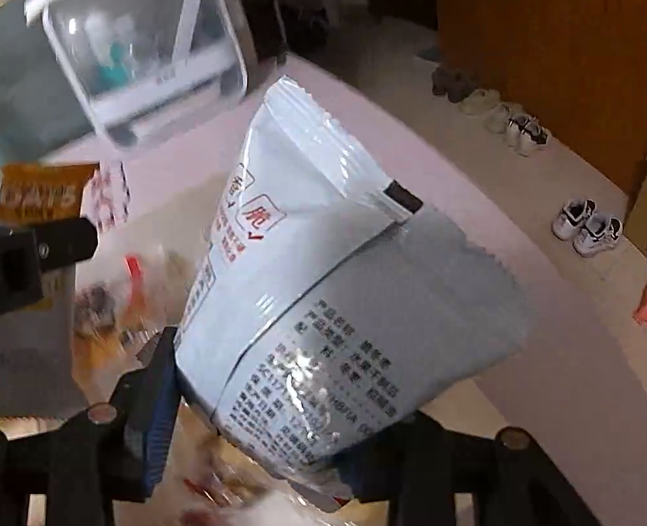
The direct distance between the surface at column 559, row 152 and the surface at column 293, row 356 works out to 5.9ft.
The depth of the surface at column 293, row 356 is 0.3ft.
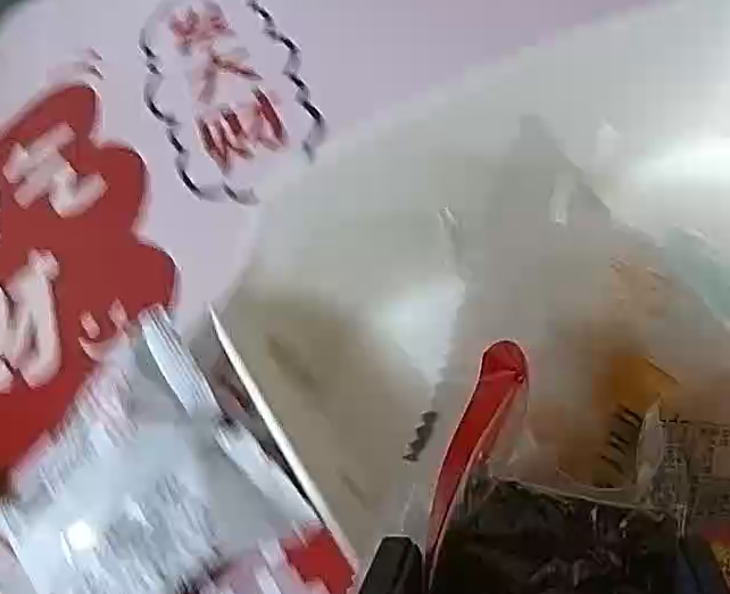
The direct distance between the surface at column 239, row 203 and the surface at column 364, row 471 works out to 0.5ft.
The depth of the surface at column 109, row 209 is 1.1ft.
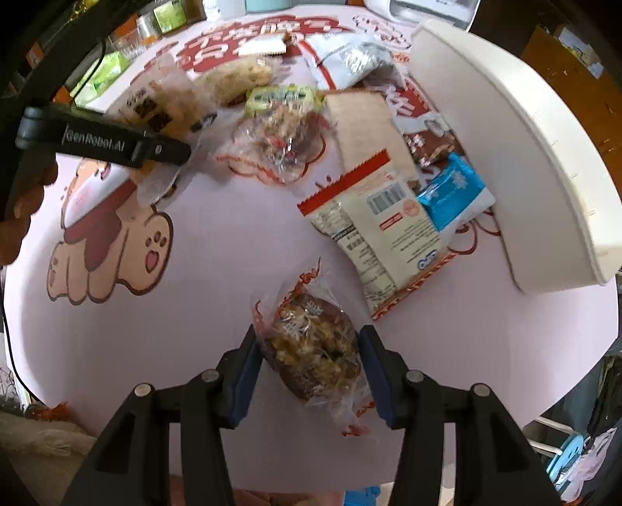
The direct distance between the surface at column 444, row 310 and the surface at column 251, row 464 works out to 0.5ft.
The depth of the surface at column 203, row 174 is 0.5ft.
